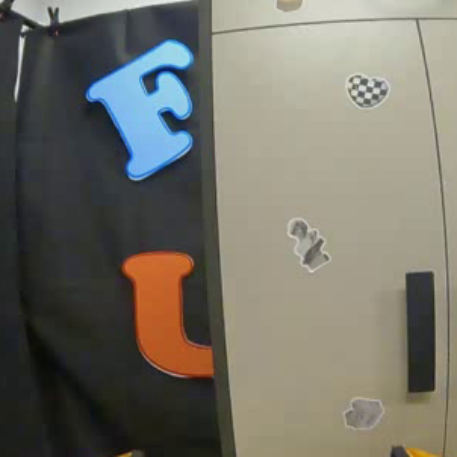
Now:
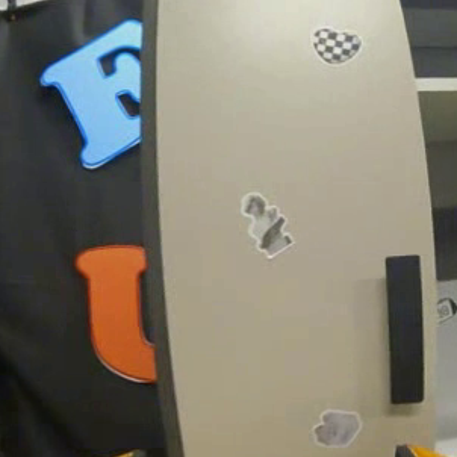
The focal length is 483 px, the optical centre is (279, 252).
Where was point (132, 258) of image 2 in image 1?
[176, 263]
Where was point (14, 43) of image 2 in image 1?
[57, 58]
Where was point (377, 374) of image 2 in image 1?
[397, 368]
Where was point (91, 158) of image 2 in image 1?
[136, 170]
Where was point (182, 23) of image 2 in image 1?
[232, 66]
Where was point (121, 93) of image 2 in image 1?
[164, 110]
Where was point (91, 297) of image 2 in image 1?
[137, 299]
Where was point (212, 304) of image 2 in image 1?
[262, 311]
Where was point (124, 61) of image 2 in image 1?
[166, 79]
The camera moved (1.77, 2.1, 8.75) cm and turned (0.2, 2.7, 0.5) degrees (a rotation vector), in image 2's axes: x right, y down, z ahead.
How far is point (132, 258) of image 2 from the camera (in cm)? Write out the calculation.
Match in image 1: (176, 263)
Lens distortion: too large to triangulate
Depth ≈ 90.5 cm
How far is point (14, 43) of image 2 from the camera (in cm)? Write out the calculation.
Match in image 1: (57, 58)
Lens distortion: too large to triangulate
Depth ≈ 91.3 cm
